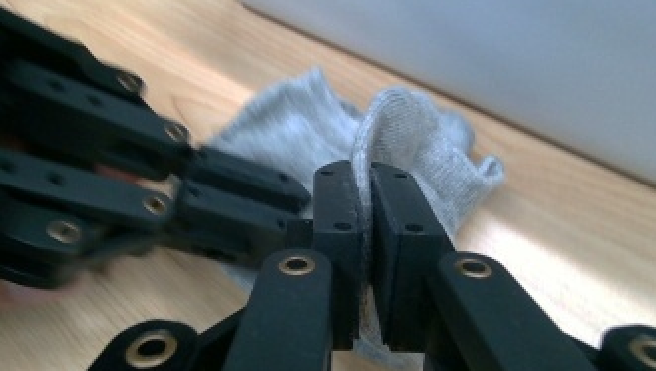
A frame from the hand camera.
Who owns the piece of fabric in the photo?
Can't tell from the photo.
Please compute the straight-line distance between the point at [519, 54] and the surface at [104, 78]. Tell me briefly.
Close to 13.5 cm.
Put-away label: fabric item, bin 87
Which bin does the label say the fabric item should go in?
The label says it should go in bin 87.
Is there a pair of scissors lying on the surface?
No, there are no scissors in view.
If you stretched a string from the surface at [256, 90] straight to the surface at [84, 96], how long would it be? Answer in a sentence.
I get 9.9 cm.
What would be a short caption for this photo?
Black gripper jaws pinching grey fabric
